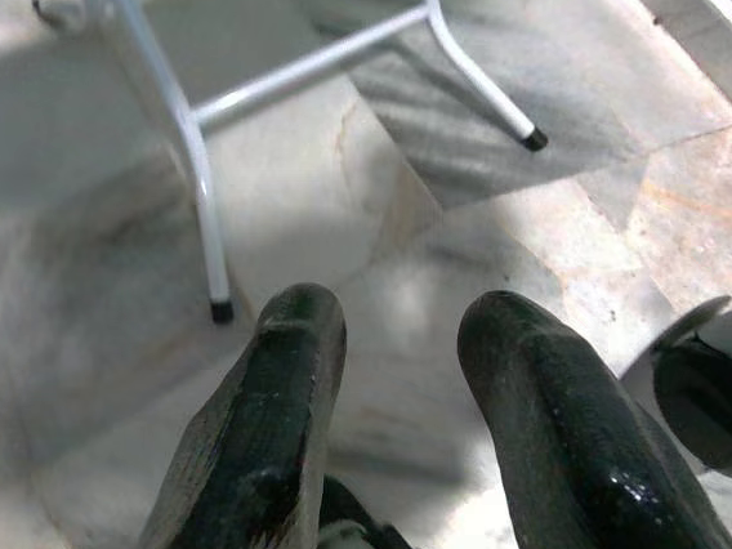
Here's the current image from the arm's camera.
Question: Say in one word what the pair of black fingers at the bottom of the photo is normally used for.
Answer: grasping

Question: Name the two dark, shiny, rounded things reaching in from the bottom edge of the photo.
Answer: gripper fingers

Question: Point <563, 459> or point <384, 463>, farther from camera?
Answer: point <384, 463>

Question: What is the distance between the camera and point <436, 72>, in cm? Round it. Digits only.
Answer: 80

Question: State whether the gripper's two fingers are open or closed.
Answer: open

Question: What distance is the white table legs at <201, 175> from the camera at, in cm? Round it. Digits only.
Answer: 64

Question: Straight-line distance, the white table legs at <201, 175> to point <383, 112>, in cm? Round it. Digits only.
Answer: 29

